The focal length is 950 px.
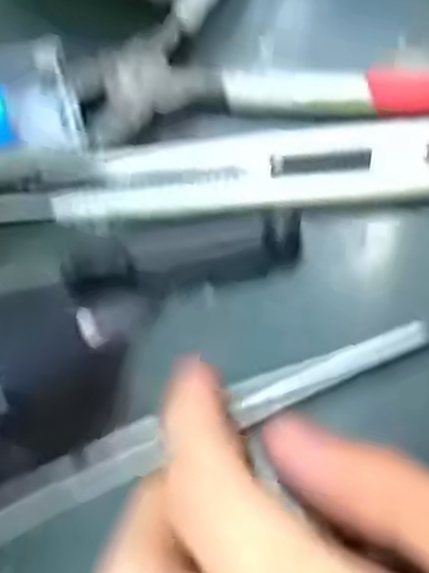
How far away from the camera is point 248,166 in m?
0.252

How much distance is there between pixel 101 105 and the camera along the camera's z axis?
266 millimetres

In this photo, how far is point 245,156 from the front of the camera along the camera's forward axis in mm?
253

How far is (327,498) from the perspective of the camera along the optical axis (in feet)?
0.659

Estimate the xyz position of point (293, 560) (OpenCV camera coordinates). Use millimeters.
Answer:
(14, 48, 169)

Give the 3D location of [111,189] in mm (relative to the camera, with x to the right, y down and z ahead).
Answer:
(-27, -26, 256)

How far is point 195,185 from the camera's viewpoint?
0.252m

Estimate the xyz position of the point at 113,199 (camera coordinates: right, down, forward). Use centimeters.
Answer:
(-2.7, -2.3, 25.6)

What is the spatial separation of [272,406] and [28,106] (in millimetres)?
105

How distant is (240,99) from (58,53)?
0.051 m

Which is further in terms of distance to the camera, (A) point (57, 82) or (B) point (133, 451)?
(A) point (57, 82)

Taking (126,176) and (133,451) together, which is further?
(126,176)

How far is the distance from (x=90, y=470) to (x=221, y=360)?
4.5cm

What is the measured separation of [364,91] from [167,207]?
0.062m

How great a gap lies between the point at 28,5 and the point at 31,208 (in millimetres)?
67

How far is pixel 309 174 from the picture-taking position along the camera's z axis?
0.818ft

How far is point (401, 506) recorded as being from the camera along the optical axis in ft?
0.634

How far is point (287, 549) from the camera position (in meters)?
0.170

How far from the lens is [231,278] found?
0.830ft

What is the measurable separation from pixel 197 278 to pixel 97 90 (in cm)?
6.0
